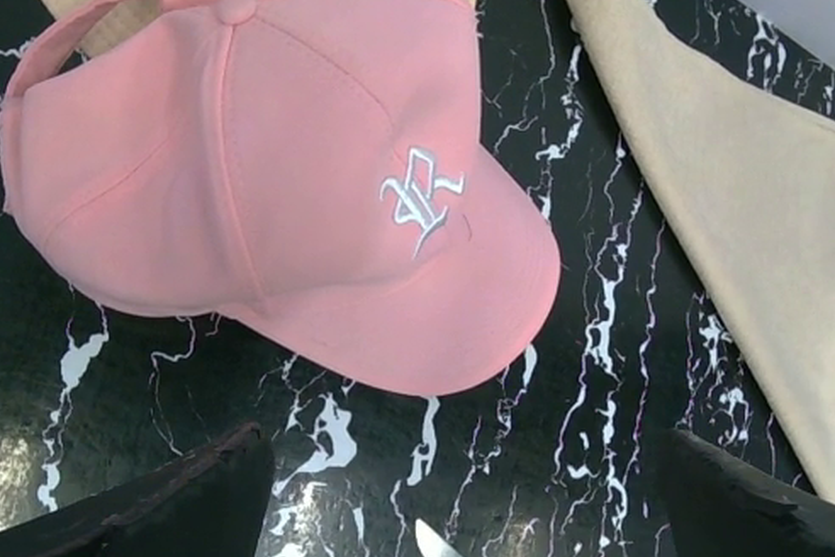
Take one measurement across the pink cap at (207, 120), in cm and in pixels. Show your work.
Actual span ≈ 26.2 cm
Endpoints: (20, 64), (545, 222)
Span in the image = √((545 - 20)² + (222 - 64)²) = 548 px
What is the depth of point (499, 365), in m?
0.372
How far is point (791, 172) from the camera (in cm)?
53.9
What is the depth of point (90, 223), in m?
0.258
